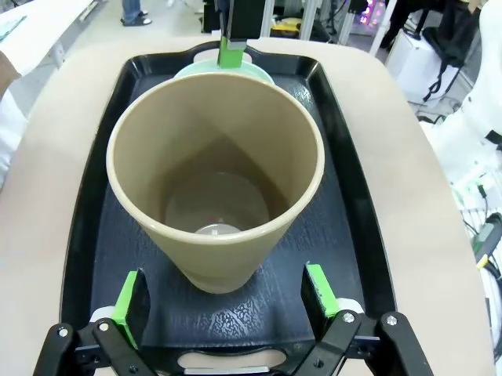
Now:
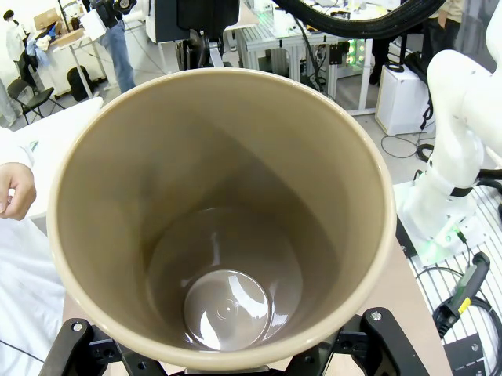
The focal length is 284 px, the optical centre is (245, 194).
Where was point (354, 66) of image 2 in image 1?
[367, 27]
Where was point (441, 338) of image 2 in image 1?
hidden
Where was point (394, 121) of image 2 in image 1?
[399, 84]
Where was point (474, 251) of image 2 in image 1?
[489, 211]
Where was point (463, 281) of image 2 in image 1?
[480, 237]
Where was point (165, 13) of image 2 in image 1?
out of view
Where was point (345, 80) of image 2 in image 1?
[355, 37]
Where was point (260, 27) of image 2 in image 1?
out of view
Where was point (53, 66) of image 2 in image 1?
out of view
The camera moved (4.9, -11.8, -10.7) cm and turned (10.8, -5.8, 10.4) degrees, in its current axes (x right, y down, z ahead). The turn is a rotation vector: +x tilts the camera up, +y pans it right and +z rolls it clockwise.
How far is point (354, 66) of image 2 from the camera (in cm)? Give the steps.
Match in image 1: (367, 27)
Lens distortion: too large to triangulate
Estimated depth ≈ 258.6 cm
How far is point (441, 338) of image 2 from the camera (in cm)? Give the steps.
Match in image 1: hidden, so can't triangulate
Estimated depth ≈ 41.6 cm
